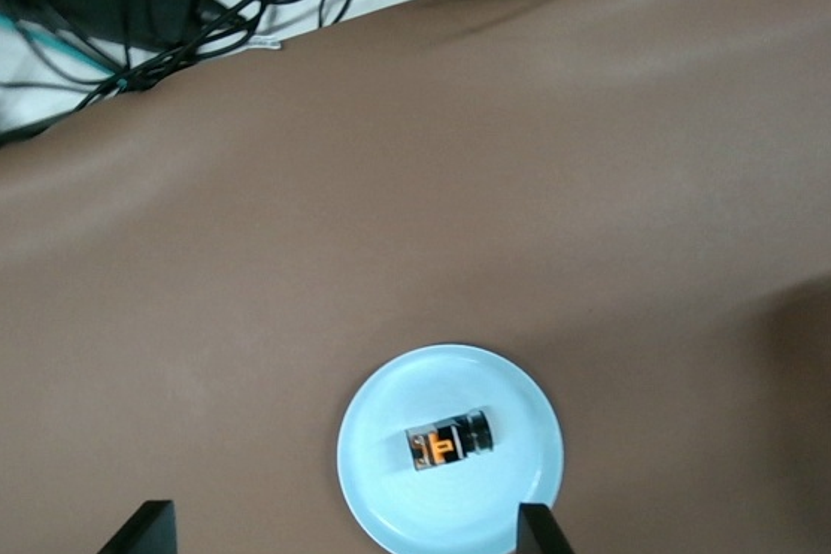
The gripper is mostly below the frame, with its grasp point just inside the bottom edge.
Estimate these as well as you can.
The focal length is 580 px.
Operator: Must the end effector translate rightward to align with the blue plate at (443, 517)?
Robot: Yes.
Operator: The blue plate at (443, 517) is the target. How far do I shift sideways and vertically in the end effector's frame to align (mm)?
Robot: right by 61 and down by 136
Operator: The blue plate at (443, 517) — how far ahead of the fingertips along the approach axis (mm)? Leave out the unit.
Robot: 313
